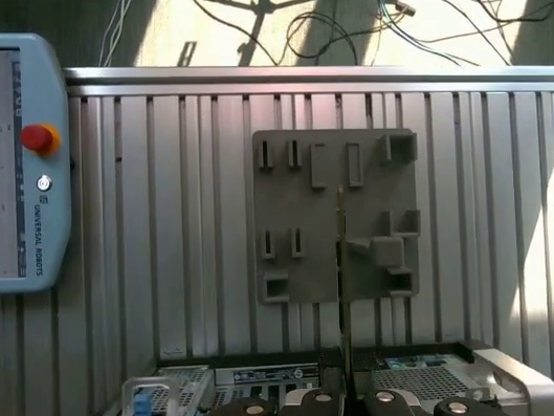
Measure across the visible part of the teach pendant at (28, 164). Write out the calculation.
True size ≈ 29.3 cm
Endpoints: (28, 34), (28, 291)
Size in the image = 291 − 34 = 257 px
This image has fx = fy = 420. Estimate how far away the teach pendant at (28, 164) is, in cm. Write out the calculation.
Depth = focal length × true size / size in the image = 420 × 29.3 / 257 = 47.9 cm
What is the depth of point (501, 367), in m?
0.425
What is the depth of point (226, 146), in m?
0.526
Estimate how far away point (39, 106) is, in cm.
46.6
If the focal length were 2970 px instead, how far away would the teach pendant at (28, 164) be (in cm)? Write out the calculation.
Depth = focal length × true size / size in the image = 2970 × 29.3 / 257 = 338.6 cm
